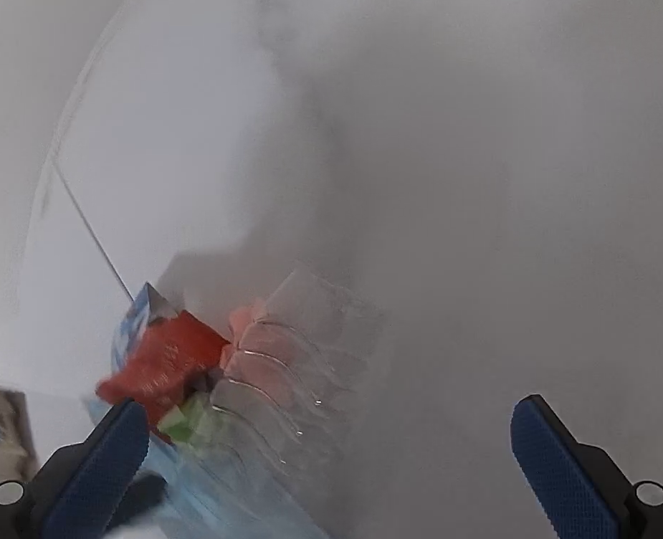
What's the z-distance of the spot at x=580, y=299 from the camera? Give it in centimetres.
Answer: 16.2cm
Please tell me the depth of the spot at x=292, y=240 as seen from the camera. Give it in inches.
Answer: 9.8in
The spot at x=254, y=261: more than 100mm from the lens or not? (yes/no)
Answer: Yes
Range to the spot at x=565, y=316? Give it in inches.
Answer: 6.5in
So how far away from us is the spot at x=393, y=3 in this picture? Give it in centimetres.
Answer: 26.3cm
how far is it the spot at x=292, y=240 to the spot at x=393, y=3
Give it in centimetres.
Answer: 17.9cm
